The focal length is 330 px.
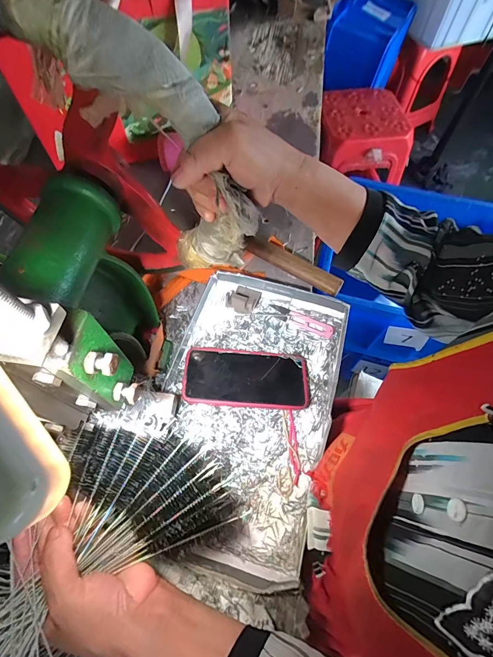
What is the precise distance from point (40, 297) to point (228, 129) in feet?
0.58

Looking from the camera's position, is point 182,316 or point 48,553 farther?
point 182,316

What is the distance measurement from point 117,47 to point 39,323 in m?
0.18

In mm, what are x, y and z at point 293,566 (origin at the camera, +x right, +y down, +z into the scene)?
(50, 257, 360)

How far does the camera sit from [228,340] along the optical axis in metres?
0.48

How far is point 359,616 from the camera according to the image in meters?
0.25

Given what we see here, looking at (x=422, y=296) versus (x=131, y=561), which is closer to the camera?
(x=131, y=561)

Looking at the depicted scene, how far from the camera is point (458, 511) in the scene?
0.643ft

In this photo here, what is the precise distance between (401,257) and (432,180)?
5.110ft

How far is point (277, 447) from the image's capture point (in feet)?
1.37

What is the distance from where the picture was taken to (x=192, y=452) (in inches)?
15.57

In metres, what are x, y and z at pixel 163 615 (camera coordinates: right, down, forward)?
(-0.063, 0.216, 0.252)

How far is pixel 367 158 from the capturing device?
1.07 m

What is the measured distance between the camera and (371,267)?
0.35 metres

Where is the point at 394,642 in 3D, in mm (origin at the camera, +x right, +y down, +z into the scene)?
(92, 195, 207)

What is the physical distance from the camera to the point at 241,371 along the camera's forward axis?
43.9 cm

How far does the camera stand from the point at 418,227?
325 millimetres

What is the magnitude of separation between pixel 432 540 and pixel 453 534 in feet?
0.06

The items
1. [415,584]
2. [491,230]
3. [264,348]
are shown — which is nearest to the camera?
[415,584]

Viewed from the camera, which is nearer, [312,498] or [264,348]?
[312,498]

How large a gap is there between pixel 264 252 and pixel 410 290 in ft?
0.83

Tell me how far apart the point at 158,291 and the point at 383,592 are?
0.43 meters

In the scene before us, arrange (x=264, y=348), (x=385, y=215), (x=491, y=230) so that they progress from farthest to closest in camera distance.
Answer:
(x=491, y=230) > (x=264, y=348) > (x=385, y=215)
